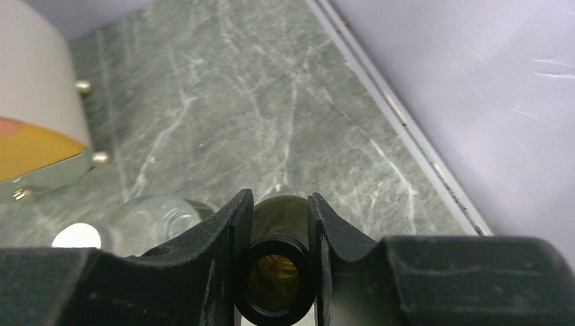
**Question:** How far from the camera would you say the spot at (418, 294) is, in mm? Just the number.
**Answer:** 32

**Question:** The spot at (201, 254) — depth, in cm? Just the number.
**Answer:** 7

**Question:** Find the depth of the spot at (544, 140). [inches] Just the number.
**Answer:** 11

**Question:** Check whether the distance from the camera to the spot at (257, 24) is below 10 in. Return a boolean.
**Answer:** false

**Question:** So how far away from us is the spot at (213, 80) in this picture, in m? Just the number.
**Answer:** 0.47

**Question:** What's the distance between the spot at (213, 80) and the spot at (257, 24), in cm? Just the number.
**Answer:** 12

